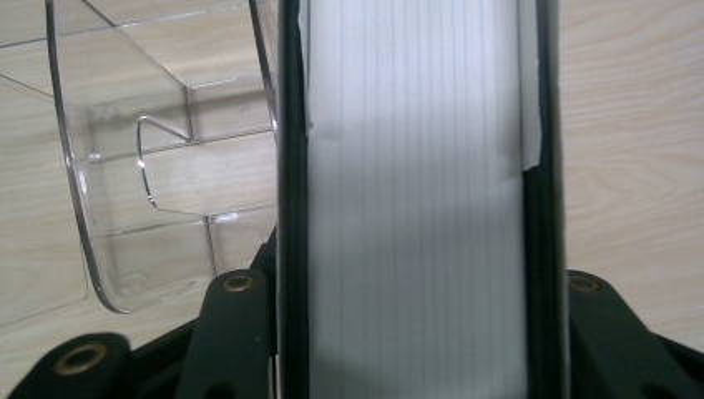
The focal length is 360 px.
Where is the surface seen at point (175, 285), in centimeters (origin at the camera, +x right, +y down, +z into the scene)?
(-12.6, 6.0, 25.4)

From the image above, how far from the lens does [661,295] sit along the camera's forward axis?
0.270 m

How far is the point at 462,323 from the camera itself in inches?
2.40

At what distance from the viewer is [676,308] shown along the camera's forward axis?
0.270 metres

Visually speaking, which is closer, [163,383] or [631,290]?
[163,383]

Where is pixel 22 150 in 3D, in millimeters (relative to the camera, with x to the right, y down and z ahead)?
(-233, -35, 253)

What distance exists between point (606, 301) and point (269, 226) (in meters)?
0.219

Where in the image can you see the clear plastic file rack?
(125,192)

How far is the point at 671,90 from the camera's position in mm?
277

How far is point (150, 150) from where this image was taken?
25.7cm

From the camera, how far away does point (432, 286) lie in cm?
6.1

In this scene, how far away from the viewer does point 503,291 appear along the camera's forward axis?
0.200 ft

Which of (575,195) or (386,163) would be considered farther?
(575,195)

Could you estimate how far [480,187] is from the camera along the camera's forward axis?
6.1cm

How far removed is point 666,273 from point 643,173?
0.077 metres

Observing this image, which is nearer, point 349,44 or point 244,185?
point 349,44

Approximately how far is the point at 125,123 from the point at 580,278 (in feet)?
0.933

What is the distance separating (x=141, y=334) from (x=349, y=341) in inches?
9.88
